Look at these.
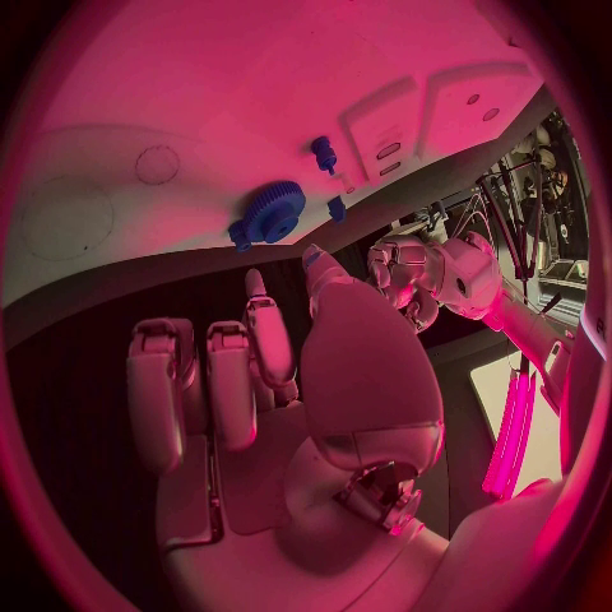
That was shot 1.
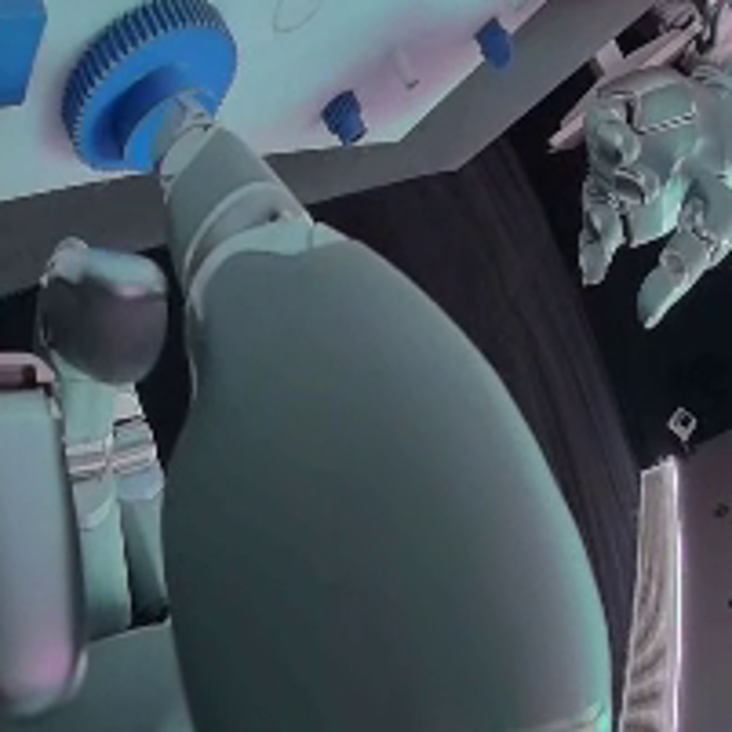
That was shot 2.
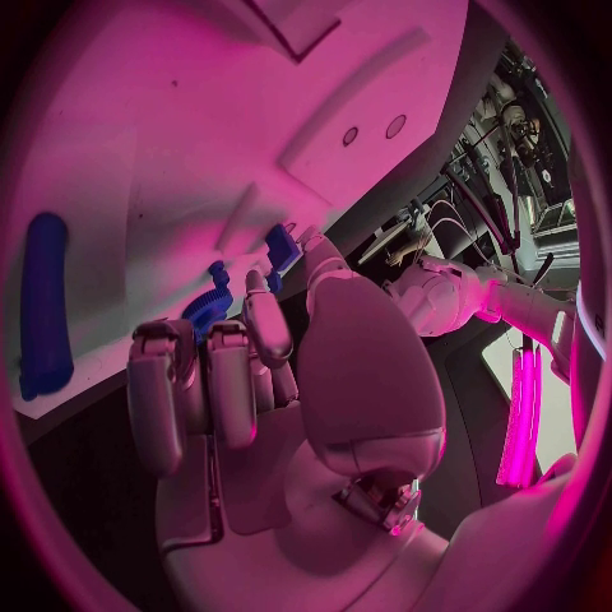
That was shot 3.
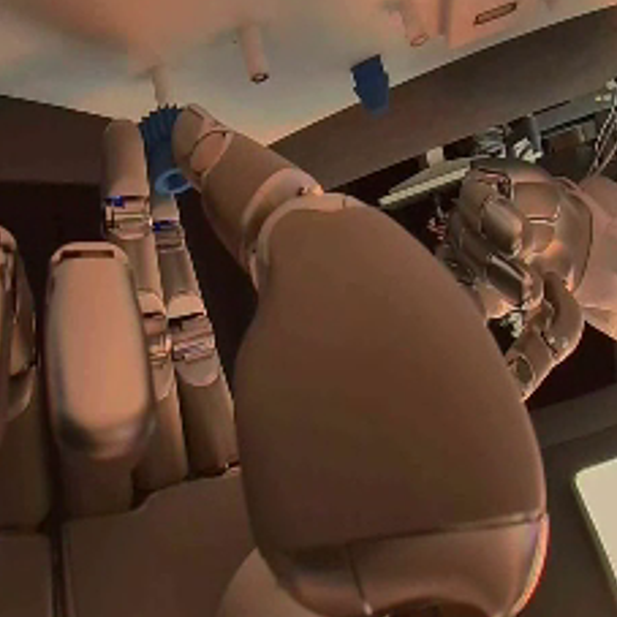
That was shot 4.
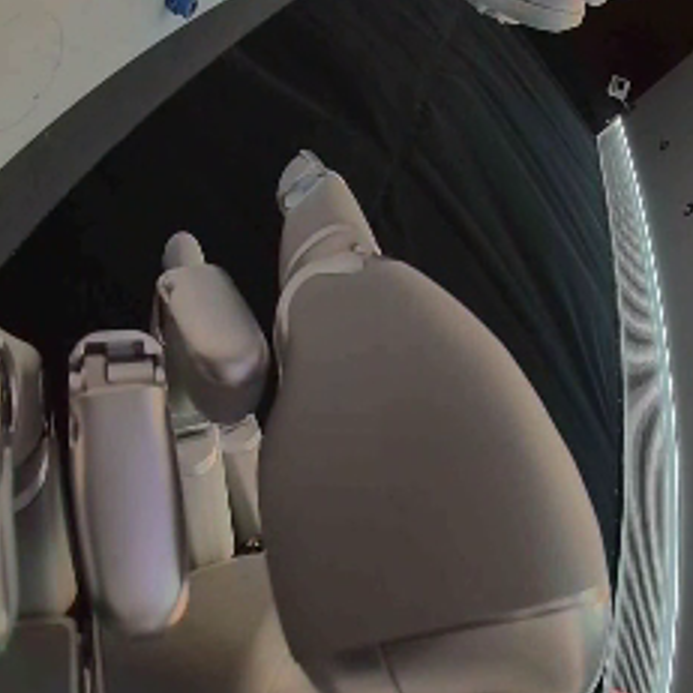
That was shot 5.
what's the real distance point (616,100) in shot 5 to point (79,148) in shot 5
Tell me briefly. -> About 376.5 cm, straight-line.
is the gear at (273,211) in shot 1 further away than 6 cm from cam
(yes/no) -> Yes
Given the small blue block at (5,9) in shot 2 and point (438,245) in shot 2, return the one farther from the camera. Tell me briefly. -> Point (438,245) in shot 2 is the more distant one.
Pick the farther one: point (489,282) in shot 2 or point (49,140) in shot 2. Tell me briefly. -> Point (489,282) in shot 2, I'd say.
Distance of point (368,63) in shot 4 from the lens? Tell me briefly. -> 18.4 cm, roughly.
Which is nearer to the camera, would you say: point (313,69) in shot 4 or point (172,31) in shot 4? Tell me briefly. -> The nearer one is point (172,31) in shot 4.
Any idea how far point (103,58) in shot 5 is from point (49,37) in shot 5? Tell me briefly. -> The distance is about 6.4 cm.
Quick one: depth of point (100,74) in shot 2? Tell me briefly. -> It's about 10.9 cm away.
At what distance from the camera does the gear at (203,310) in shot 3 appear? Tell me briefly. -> Depth: 15.5 cm.
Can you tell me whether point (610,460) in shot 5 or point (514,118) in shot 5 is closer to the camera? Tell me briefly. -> Point (610,460) in shot 5 is nearer.
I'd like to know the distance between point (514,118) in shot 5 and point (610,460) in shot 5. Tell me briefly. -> Looks like 121.6 cm.
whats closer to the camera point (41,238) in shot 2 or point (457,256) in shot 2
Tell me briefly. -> The nearer one is point (41,238) in shot 2.
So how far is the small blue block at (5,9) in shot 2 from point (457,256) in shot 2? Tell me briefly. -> I get 134.0 cm.
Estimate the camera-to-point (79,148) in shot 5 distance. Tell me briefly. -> 27.2 cm from the camera.
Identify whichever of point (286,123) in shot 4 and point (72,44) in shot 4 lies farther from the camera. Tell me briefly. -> Point (286,123) in shot 4, it's more distant.
